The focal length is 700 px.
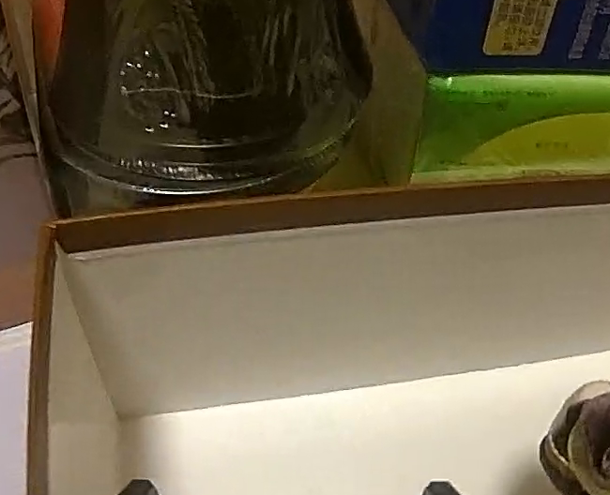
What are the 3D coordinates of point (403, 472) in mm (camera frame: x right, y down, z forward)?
(39, 87, 262)

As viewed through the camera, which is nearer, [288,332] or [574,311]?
[288,332]

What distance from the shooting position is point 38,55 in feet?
0.767

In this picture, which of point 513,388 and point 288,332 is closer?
point 288,332

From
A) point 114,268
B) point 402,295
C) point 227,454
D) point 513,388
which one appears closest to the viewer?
point 114,268

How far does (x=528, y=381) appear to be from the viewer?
0.954 feet

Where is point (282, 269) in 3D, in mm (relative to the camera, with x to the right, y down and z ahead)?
(-7, 7, 215)

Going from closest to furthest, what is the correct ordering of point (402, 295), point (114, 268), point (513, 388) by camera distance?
1. point (114, 268)
2. point (402, 295)
3. point (513, 388)

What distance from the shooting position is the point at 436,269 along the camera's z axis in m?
0.229

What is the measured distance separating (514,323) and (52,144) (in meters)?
0.188

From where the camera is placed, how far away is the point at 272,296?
22.5 centimetres

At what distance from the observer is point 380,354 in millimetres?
265

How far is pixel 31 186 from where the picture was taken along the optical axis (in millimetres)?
244

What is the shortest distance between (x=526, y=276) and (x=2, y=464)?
8.47 inches

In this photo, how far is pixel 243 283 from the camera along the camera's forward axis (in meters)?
0.217

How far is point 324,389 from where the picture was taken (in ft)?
0.910

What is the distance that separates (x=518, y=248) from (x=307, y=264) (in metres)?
0.072

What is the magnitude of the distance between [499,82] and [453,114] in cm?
2.5

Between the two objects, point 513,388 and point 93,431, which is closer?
point 93,431

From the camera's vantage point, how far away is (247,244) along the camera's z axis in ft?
0.670

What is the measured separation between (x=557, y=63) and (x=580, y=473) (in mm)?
183

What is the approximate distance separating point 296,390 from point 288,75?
0.401 ft

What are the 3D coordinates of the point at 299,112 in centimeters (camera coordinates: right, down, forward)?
(-0.2, -4.8, 24.6)
